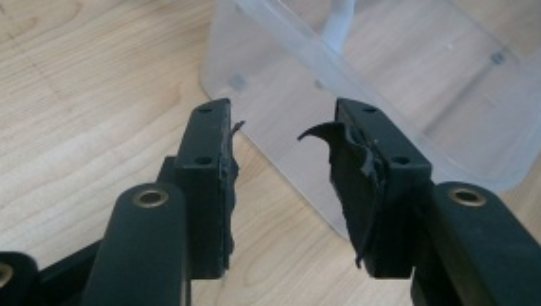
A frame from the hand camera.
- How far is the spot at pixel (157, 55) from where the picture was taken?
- 287 millimeters
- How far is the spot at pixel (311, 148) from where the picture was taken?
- 280 millimeters
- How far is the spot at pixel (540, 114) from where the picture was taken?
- 232 millimeters
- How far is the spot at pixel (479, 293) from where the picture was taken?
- 58 millimeters
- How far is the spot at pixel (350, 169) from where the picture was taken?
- 100 millimeters
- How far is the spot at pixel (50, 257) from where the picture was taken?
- 205 millimeters
